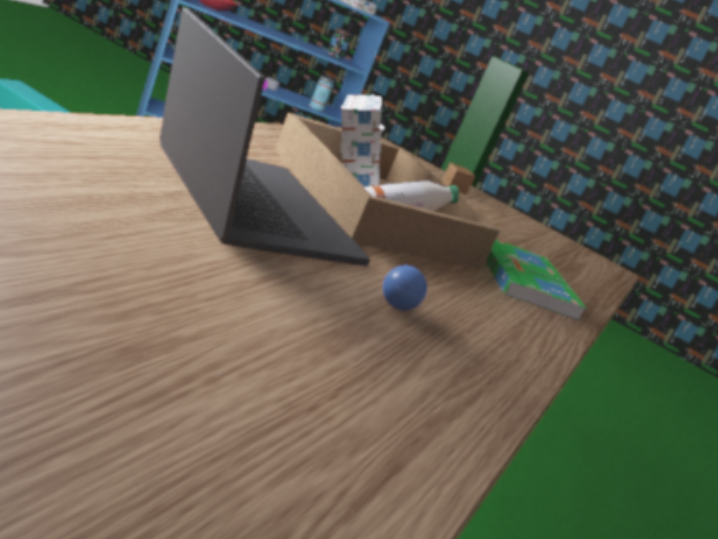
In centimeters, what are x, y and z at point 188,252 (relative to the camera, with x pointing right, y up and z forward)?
(-19.2, 2.0, 81.3)

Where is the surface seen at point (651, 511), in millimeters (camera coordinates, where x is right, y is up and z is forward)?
(979, -812, 2325)

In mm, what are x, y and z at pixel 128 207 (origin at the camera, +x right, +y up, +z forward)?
(-272, 74, 858)

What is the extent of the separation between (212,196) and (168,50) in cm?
202.6

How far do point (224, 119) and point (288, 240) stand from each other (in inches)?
6.82

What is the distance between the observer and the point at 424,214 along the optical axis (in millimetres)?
1077

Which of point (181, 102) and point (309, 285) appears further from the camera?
point (181, 102)

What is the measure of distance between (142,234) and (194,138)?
20.2 cm

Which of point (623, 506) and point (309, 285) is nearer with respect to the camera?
point (309, 285)

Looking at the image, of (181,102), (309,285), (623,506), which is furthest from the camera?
(623,506)

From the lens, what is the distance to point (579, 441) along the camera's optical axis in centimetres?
257.7

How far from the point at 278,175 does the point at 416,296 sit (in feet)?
1.341

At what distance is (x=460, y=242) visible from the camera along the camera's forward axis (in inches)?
44.62

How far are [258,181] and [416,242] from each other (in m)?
0.261

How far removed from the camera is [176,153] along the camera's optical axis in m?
1.025

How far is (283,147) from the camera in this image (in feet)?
4.308

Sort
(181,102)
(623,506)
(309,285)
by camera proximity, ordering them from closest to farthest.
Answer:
(309,285) < (181,102) < (623,506)

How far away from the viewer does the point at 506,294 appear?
1.114 meters

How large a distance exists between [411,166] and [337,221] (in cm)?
35.2

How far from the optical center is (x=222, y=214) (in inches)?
33.89

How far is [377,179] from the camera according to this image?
115.8cm

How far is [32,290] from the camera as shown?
0.631 metres
